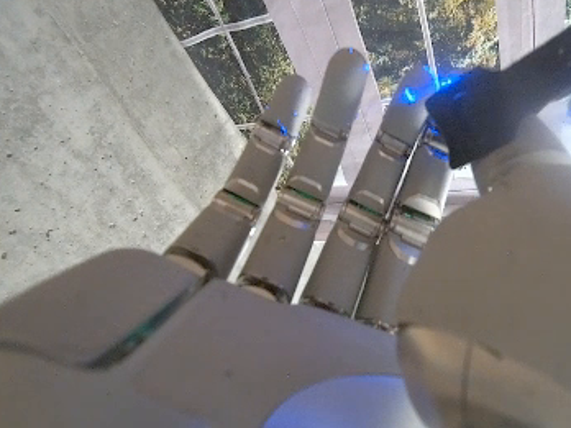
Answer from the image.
Between the surface at 304,18 and the surface at 215,95, the more distant from the lens is the surface at 215,95.
Between the surface at 243,123 and the surface at 348,7, the more distant from the lens is the surface at 243,123.
Relative to the camera, the surface at 89,92 sits at a depth of 26.6 in.
The photo places the surface at 350,30 at a depth of 25.2 in.
Taking depth into account, the surface at 102,82 and the surface at 89,92 are 1.2 in apart.
